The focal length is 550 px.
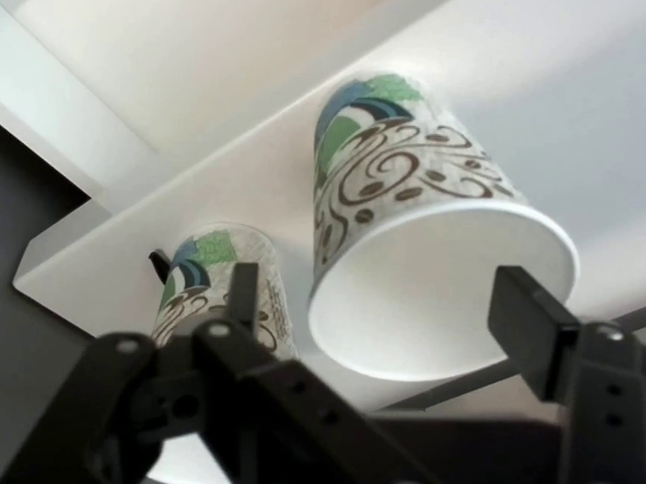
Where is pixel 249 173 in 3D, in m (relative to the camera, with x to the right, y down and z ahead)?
(-0.038, -0.036, 0.280)

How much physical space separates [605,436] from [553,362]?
0.165 ft

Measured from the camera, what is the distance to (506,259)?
0.584ft

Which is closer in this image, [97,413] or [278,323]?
[97,413]

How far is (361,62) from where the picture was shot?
24.9 cm

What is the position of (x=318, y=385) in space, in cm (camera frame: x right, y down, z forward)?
(-0.1, 2.5, 9.5)

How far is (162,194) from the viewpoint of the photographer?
0.930 feet

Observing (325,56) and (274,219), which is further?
(274,219)

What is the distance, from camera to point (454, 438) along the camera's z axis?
3.68 inches

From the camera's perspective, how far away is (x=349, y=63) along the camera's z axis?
0.250 meters

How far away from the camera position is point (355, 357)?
19.4cm

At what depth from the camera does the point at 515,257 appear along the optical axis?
6.94 inches

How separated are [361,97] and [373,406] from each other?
286mm

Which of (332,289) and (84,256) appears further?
(84,256)

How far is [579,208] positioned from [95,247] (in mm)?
276

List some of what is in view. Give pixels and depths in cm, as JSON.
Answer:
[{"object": "drawer", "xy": [157, 53], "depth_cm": 37.9}]

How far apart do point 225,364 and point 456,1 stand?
0.197 metres

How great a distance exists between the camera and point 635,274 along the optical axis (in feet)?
1.221
